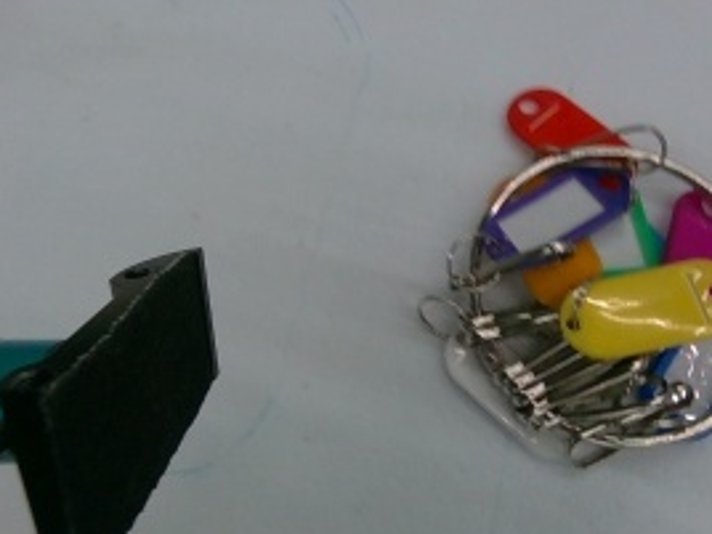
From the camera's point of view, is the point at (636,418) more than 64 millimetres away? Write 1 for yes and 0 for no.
1
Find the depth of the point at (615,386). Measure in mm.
156 millimetres
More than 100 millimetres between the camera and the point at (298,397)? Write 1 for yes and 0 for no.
1
